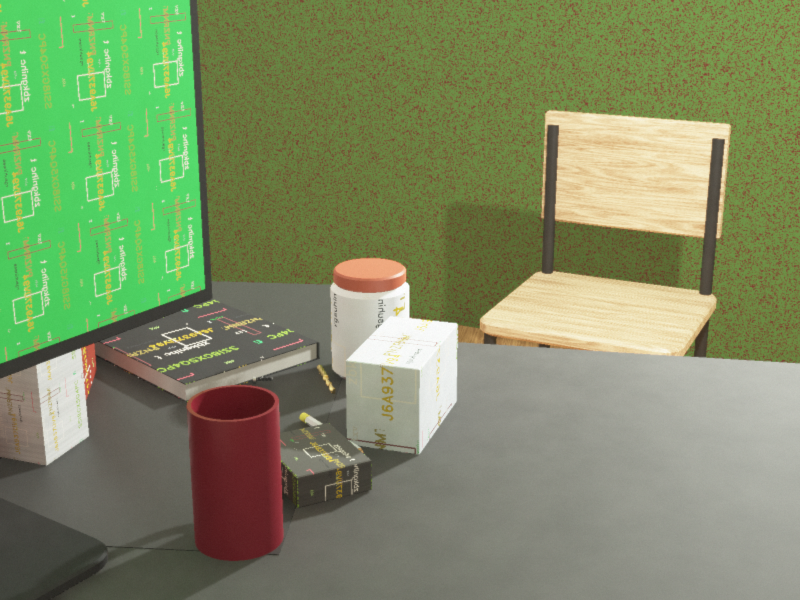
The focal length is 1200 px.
Relative to the camera, the mug at 235,471 sits at a depth of 86.4cm.
Relative to the camera, the book at 206,349 sits at a depth of 124.5cm.
Relative to the camera, pixel 506,351 sits at a depth of 129.7cm.
Relative to the camera, the box at 401,384 sits at a depth of 104.1cm.
Relative to the camera, pixel 207,381 sits at a depth of 117.8cm.
Relative to the camera, pixel 105,70 sits at a depth of 89.3cm.
